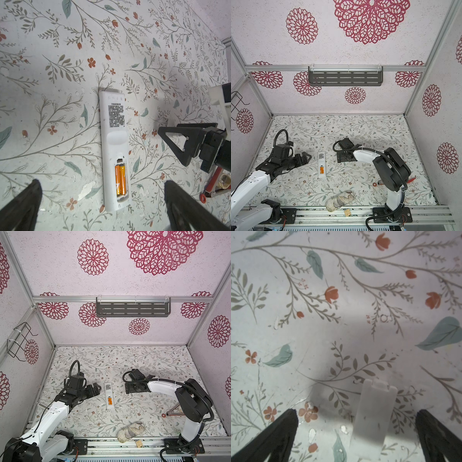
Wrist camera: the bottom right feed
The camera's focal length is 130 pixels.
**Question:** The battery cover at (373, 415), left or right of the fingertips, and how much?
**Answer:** 14 mm to the right

